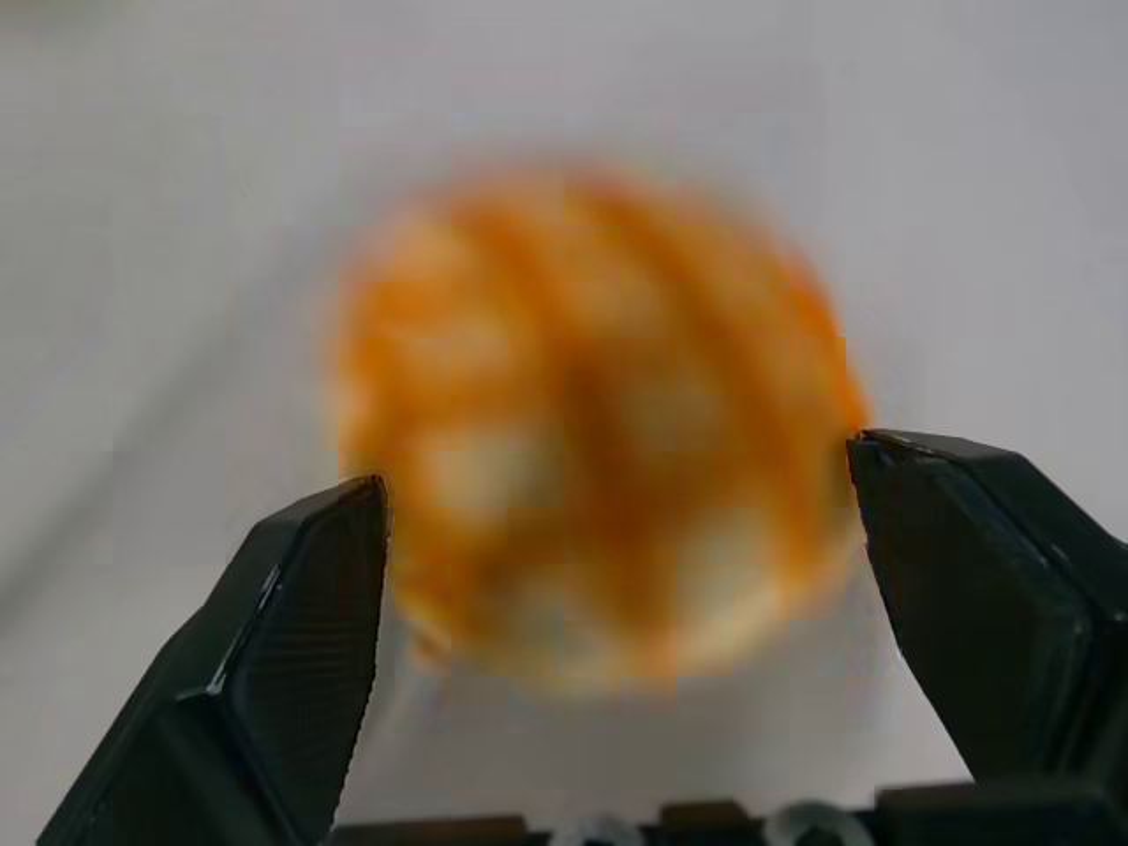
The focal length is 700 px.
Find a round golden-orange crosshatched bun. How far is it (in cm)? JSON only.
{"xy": [593, 415], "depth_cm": 9.5}
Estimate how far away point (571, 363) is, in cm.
9.7
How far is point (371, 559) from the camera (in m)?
0.09
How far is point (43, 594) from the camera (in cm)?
10.5
